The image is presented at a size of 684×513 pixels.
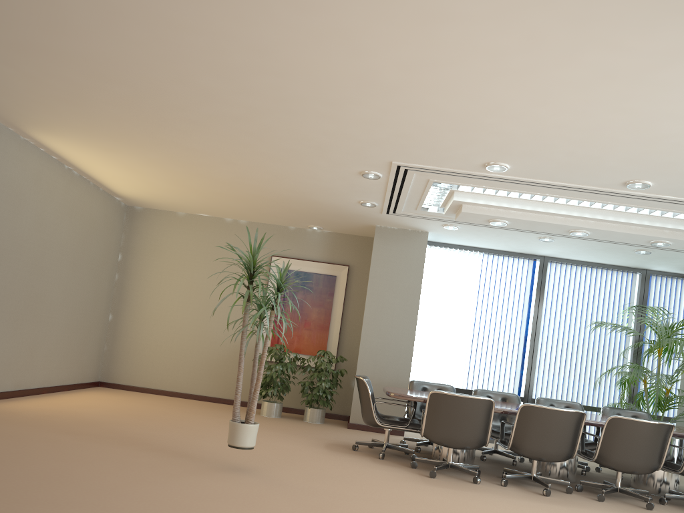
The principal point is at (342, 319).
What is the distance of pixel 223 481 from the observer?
14.7 feet

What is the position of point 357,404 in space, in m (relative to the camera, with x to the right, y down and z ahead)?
(0.23, 1.25, 8.65)

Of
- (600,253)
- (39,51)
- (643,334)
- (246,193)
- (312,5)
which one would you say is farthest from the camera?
(643,334)

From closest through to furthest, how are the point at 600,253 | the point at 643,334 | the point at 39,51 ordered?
1. the point at 39,51
2. the point at 600,253
3. the point at 643,334

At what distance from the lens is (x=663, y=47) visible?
130 inches

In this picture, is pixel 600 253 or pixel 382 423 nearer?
pixel 382 423

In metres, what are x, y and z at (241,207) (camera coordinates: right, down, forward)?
(-1.51, -1.67, 8.83)

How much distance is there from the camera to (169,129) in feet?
19.0

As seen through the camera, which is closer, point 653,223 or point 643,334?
point 653,223

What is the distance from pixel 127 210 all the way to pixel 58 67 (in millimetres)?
5320

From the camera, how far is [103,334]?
378 inches

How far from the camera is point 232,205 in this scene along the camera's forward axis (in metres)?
8.78

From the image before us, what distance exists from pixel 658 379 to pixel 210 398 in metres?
6.61

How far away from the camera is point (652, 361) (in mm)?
9392

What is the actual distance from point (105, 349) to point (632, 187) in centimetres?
801

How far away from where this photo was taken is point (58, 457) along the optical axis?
4.56 m

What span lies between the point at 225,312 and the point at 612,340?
6.24 metres

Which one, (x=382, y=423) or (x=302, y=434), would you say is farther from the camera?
(x=302, y=434)

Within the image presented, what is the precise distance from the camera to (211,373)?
965 centimetres

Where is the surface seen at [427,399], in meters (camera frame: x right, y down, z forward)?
(0.84, 0.80, 5.82)

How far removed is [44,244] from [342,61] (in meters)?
5.22

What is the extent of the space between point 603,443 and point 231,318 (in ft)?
19.7

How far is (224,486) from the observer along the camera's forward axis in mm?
4354
